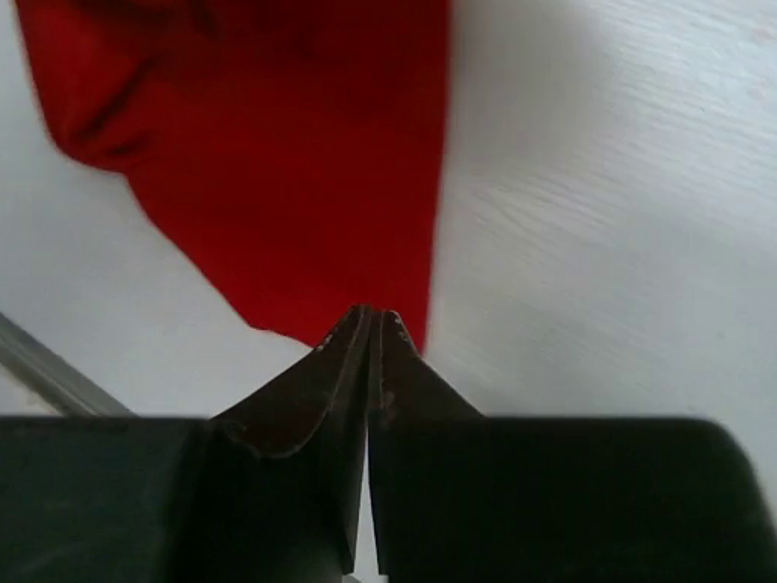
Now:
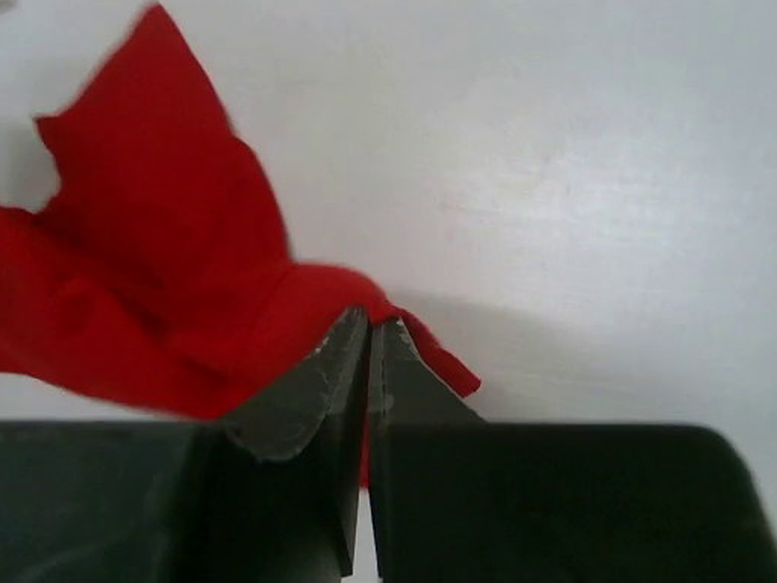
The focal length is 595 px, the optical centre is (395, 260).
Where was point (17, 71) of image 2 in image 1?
out of view
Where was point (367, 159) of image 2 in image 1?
out of view
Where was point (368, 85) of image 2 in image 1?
out of view
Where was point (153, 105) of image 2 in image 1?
out of view
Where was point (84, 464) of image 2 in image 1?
on the gripper
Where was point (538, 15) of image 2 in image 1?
out of view
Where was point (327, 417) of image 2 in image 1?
on the gripper
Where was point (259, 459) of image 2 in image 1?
on the gripper
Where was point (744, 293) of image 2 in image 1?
out of view
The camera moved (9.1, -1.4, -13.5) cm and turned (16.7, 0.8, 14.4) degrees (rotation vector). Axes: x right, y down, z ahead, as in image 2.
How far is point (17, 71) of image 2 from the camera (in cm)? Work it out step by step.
In image 1: out of view, so can't triangulate
Depth by eye ≈ 56.4 cm
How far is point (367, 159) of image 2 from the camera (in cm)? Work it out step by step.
In image 1: out of view, so can't triangulate
Depth by eye ≈ 40.5 cm
